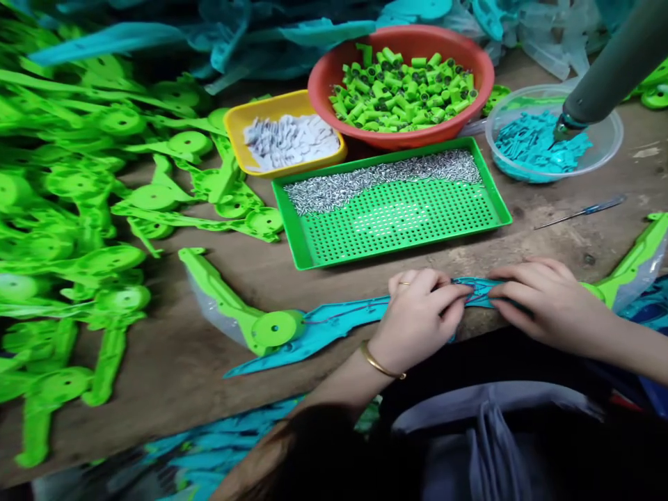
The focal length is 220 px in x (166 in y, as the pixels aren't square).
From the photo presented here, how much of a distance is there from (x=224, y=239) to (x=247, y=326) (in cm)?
15.2

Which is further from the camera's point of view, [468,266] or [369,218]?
[369,218]

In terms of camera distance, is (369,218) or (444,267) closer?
(444,267)

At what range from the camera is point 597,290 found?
14.6cm

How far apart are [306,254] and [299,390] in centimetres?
20.8

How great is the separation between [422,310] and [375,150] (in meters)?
0.26

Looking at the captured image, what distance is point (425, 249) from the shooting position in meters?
0.26

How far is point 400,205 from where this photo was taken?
27.0 cm

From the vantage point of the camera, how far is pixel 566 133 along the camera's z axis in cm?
12.6

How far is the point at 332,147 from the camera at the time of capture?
0.30 m

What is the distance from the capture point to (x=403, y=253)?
273 mm

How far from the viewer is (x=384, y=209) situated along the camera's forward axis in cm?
27.9

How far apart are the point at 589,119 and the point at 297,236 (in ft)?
1.01

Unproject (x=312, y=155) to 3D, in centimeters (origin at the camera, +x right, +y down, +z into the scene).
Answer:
(-2.2, -15.5, 31.8)

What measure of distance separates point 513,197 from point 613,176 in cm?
13.5

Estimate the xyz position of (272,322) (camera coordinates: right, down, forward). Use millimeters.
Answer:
(-59, 103, 300)

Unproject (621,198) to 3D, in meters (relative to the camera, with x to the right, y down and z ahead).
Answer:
(0.322, -0.084, 0.153)

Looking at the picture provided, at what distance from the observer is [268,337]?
0.976 feet

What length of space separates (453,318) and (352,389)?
0.12 meters

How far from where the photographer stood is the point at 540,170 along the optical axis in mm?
193
